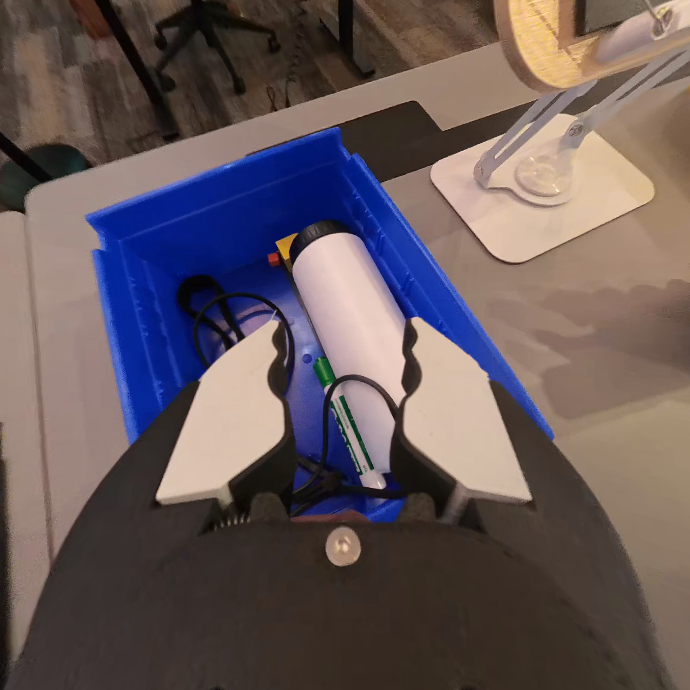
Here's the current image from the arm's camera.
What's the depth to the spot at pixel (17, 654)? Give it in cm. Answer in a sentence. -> The camera sees the spot at pixel (17, 654) at a depth of 21.7 cm.
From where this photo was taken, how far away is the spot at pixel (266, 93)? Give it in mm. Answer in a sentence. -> The spot at pixel (266, 93) appears at a camera distance of 1480 mm.
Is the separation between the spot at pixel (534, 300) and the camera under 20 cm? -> no
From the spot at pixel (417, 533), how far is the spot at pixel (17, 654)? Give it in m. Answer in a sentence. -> The estimated distance from the spot at pixel (17, 654) to the spot at pixel (417, 533) is 0.367 m.
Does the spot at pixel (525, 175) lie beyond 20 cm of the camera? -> yes
